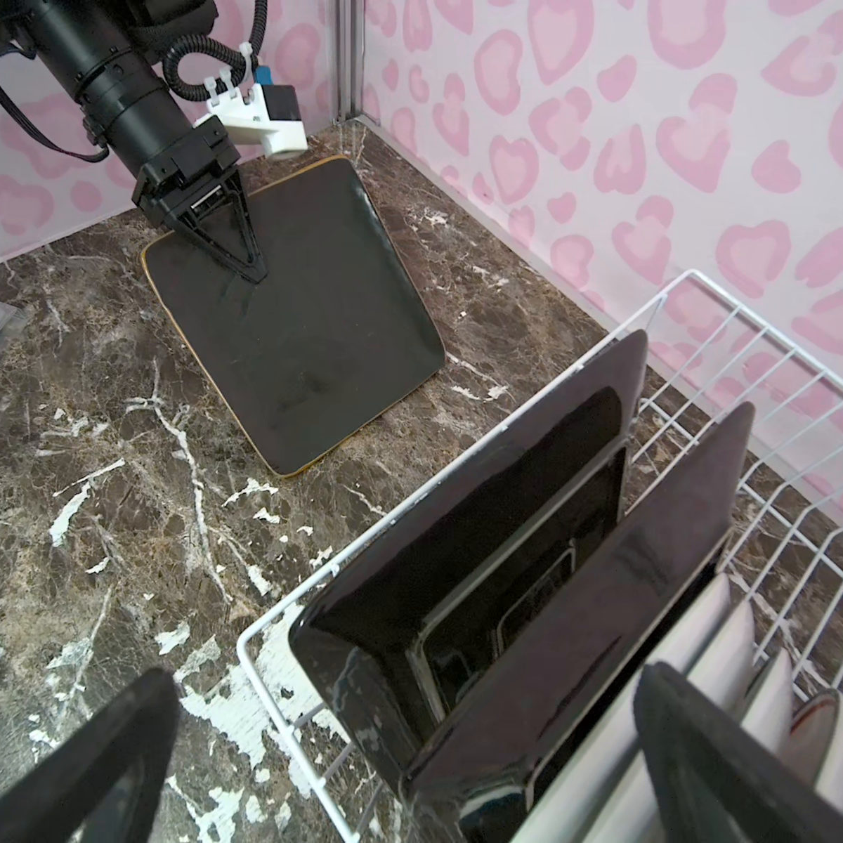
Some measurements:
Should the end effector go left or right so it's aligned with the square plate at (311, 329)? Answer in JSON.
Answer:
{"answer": "left"}
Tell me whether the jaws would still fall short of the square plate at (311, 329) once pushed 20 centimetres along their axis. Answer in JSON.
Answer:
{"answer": true}
